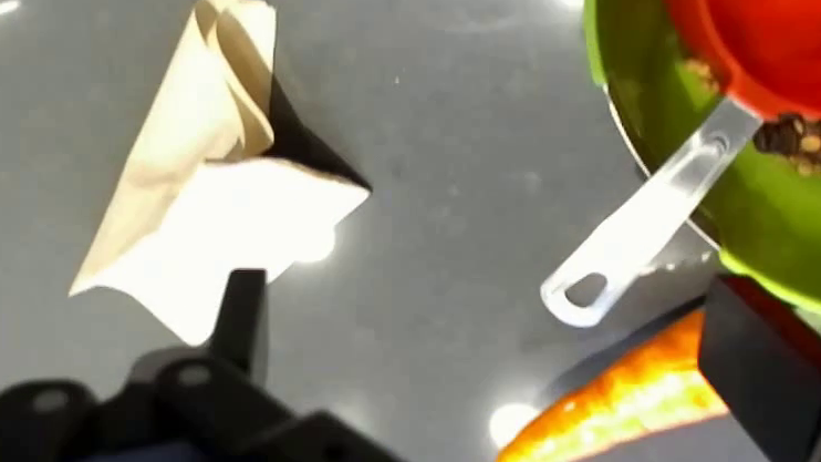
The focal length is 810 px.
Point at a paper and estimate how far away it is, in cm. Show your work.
Position in the image: (218, 208)
Edges: (139, 136), (336, 222)
Size in the image = sqrt((336 - 139)**2 + (222 - 136)**2) = 215 px
Real size ~ 10.1 cm
Depth = focal length * real size / size in the image = 810 * 10.1 / 215 = 38.1 cm
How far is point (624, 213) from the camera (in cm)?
24.5
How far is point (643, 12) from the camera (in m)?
0.25
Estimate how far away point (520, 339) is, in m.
0.38
